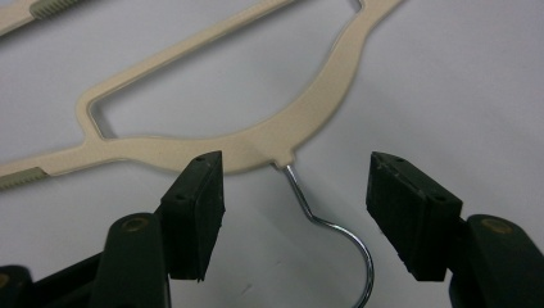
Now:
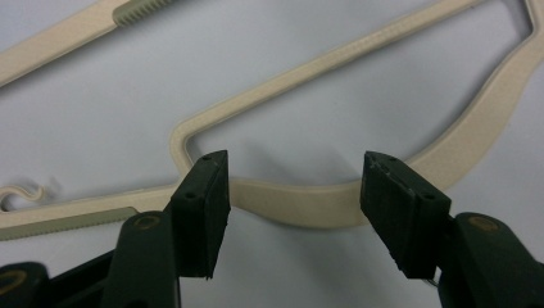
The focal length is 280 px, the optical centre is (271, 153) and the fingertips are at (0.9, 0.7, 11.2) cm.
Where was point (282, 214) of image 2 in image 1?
[174, 166]
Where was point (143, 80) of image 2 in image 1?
[55, 60]
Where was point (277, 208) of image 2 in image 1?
[169, 160]
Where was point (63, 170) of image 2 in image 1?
out of view
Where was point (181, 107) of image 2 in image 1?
[86, 78]
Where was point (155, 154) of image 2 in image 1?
[62, 120]
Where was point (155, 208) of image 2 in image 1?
[61, 167]
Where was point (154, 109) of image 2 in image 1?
[63, 82]
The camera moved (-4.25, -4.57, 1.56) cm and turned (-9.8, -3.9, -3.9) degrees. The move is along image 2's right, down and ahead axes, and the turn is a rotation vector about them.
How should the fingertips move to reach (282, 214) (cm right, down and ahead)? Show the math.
In image 1: (174, 166)
Lens distortion: small
Corrected for the turn = (174, 166) rotated by (9.8, 3.9, 3.9) degrees = (195, 112)
Shift in y = 112 - 214 = -102 px
Pixels from centre = 112 - 153 = -41 px
Depth = (focal length * move down - pixels from centre * move ahead) / shift = (280 * (-4.57) - (-41) * 1.56) / (-102) = (-1279.6 - (-63.96)) / (-102) = -1215.64 / (-102) = 11.9 cm
Right of the camera = (x - centre x) * depth / focal length = (282 - 271) * 11.9 / 280 = 0.5 cm
Down from the camera = (y - centre y) * depth / focal length = (214 - 153) * 11.9 / 280 = 2.6 cm
From the fingertips = (right, down, depth) - fingertips = (0.5, 2.6, 11.9) - (0.9, 0.7, 11.2) = (-0.4, 1.9, 0.7) cm
Between the fingers? no
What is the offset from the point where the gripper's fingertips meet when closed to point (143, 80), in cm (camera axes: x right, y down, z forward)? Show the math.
In image 1: (55, 60)
Lens distortion: small
Corrected for the turn = (55, 60) rotated by (9.8, 3.9, 3.9) degrees = (77, -5)
Shift in y = -5 - 80 = -85 px
Pixels from centre = -5 - 153 = -158 px
Depth = (focal length * move down - pixels from centre * move ahead) / shift = (280 * (-4.57) - (-158) * 1.56) / (-85) = (-1279.6 - (-246.48)) / (-85) = -1033.12 / (-85) = 12.2 cm
Right of the camera = (x - centre x) * depth / focal length = (143 - 271) * 12.2 / 280 = -5.6 cm
Down from the camera = (y - centre y) * depth / focal length = (80 - 153) * 12.2 / 280 = -3.2 cm
From the fingertips = (right, down, depth) - fingertips = (-5.6, -3.2, 12.2) - (0.9, 0.7, 11.2) = (-6.5, -3.9, 1.0) cm
Between the fingers? no
